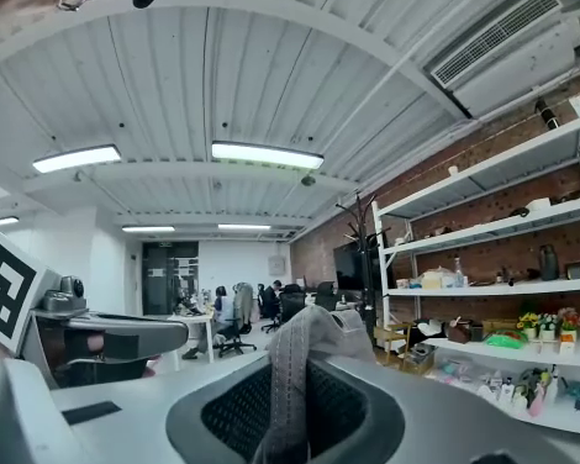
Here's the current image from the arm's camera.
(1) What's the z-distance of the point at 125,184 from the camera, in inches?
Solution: 100.5in
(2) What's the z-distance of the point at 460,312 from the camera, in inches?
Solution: 54.7in
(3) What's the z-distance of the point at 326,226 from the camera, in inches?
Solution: 164.0in
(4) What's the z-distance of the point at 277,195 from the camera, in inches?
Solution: 146.0in
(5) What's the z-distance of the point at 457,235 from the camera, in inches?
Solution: 43.9in
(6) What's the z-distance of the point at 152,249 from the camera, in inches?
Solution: 183.0in
